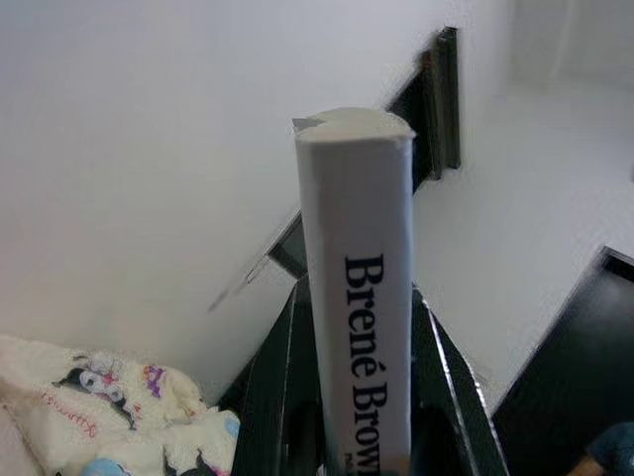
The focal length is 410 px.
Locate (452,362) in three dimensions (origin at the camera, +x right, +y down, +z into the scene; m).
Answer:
(0.024, 0.024, 0.074)

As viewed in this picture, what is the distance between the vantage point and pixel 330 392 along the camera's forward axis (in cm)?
6.4

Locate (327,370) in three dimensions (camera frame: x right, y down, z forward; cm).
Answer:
(0.1, 2.2, 6.4)

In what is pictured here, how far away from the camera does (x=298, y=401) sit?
0.07 m

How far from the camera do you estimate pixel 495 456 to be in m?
0.06

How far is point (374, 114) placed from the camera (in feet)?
0.22

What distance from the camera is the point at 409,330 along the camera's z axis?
62 mm

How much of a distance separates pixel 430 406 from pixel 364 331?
0.061ft

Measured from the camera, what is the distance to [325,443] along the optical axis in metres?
0.07

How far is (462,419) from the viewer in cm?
6.3

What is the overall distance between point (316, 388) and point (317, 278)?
2.3 centimetres

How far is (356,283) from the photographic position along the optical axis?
0.06m

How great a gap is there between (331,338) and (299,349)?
0.046ft

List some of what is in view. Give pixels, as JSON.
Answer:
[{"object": "wall", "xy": [150, 149]}]
